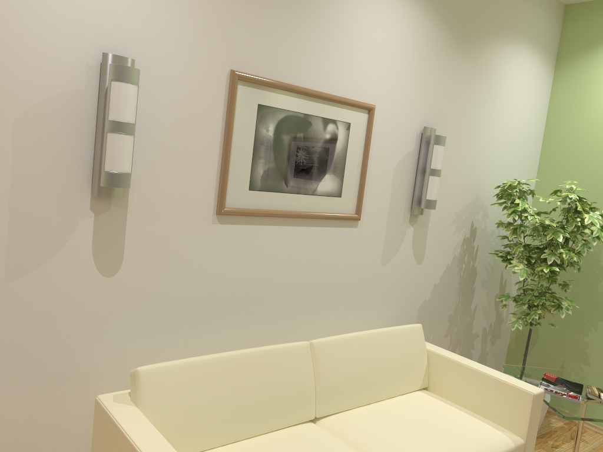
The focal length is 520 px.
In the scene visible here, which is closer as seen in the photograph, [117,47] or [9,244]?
[9,244]

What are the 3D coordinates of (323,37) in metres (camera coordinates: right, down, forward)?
(0.12, -1.01, 2.80)

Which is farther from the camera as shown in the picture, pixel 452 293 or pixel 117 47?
pixel 452 293

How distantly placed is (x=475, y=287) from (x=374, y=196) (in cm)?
146

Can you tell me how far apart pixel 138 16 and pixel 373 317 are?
225cm

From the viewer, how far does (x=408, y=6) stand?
10.4 feet

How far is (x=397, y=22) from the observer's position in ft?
10.3

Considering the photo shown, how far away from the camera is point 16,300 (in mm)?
2058

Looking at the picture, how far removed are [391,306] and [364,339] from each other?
688 millimetres

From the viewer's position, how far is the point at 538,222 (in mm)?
4094

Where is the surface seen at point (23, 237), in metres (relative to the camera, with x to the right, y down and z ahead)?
(-1.09, 0.04, 2.04)

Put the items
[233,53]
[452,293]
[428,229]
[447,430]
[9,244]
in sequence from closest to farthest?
1. [9,244]
2. [233,53]
3. [447,430]
4. [428,229]
5. [452,293]

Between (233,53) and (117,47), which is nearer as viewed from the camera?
(117,47)

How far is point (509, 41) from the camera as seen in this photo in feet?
12.8

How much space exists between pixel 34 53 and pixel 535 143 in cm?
383

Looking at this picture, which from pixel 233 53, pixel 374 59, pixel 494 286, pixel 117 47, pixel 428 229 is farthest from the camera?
pixel 494 286

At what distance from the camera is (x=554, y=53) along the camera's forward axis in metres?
4.34

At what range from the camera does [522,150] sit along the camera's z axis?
4.26 metres

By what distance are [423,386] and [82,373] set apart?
196 centimetres

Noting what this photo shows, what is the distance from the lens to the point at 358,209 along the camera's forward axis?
3.15 metres

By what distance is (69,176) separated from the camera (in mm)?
2107

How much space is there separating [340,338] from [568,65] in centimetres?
314

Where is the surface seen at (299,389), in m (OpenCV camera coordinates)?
(-0.01, 0.80, 2.56)
